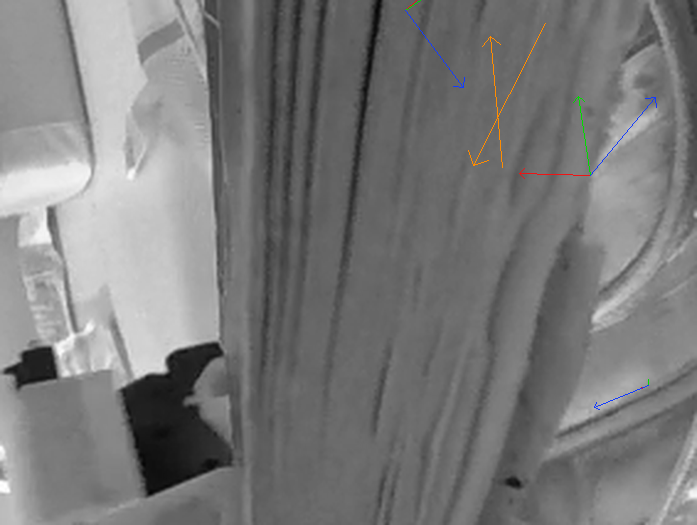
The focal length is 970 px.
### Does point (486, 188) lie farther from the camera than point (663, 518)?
Nope

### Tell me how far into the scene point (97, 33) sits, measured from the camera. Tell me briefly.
Roughly 66.9 cm.

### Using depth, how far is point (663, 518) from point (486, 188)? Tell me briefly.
Just about 19.2 cm.

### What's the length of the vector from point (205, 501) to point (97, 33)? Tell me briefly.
Looks like 63.4 cm.

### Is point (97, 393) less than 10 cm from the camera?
Nope

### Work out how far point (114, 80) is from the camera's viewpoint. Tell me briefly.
Close to 65.9 cm.

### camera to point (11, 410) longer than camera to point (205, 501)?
Yep

